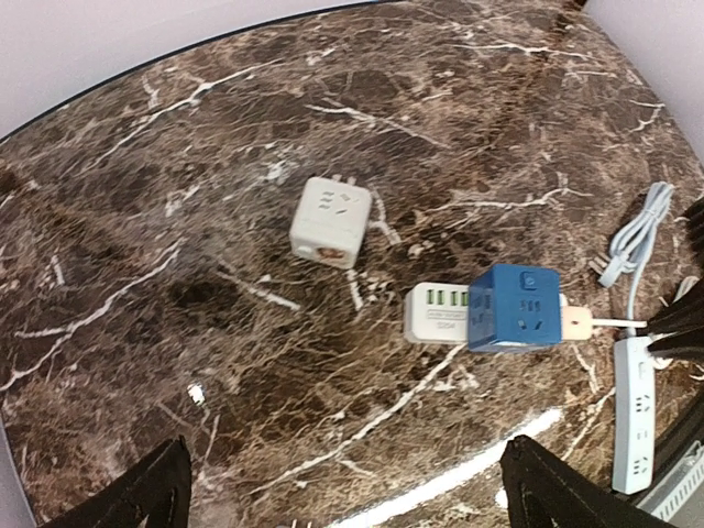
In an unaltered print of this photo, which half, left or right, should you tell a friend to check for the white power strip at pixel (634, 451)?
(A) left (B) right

(B) right

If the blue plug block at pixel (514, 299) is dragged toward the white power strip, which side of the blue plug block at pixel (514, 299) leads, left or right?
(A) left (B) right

(B) right

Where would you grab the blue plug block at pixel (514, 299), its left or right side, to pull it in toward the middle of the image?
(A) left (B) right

(A) left

